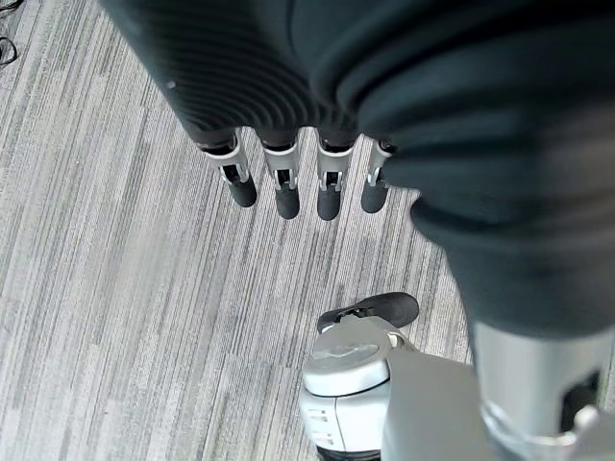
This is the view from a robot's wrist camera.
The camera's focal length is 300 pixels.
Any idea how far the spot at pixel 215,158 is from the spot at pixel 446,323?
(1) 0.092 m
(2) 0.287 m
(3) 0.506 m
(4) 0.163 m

3

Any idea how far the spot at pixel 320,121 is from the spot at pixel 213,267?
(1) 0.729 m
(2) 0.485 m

2

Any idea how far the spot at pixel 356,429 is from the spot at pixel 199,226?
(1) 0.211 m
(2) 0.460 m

2

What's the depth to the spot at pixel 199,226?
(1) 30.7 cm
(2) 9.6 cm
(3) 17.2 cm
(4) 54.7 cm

4

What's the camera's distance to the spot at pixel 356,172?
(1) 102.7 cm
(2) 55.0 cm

2

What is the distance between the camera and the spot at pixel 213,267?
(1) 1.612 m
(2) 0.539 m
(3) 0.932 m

2

